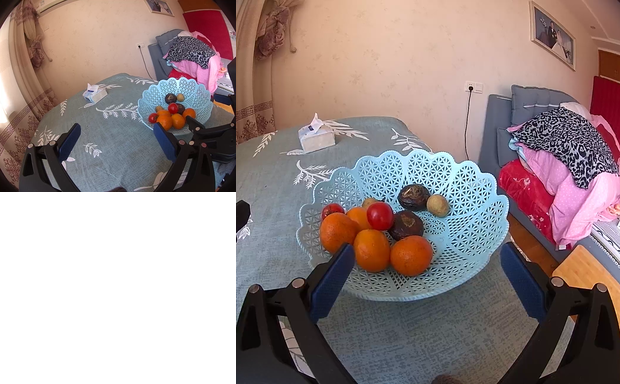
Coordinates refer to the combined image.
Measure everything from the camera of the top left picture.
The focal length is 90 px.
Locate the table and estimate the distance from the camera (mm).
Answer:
(112, 147), 216 mm

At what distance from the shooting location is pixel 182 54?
3.254 ft

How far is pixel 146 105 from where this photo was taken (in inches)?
10.52

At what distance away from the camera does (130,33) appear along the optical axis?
122.6 centimetres

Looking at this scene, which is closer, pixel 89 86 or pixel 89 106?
pixel 89 106

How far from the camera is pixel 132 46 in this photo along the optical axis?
1310mm

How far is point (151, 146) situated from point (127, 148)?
60mm

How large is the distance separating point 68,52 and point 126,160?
130.9cm

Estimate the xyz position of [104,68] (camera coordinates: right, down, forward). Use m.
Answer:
(-0.176, -0.429, 1.261)

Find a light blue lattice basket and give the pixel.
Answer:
(195,91)

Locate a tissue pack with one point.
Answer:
(95, 95)

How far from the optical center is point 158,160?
139mm

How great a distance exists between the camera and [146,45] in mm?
1395

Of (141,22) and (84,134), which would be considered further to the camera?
(141,22)

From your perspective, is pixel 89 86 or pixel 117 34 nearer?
pixel 89 86

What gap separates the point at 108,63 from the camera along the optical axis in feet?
4.144

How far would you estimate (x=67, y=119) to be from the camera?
16.18 inches

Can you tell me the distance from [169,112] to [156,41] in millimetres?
1813

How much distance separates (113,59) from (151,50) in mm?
739

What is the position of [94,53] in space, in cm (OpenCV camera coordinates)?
(-31.1, -62.1, 114.3)
